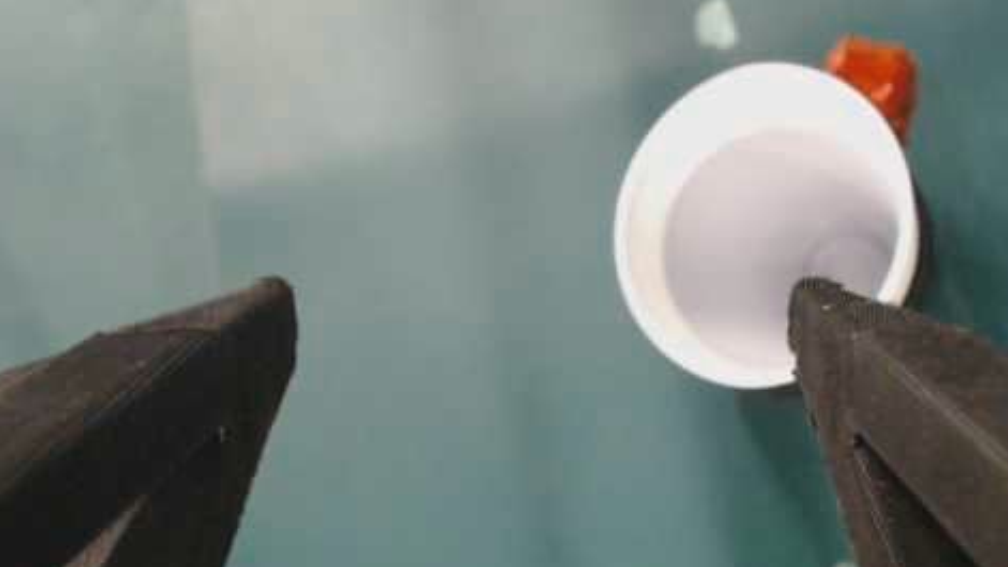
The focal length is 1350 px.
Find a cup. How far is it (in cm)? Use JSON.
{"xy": [769, 225], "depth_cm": 39.6}
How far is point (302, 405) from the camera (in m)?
0.446
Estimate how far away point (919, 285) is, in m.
0.406
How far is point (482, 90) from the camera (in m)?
0.456
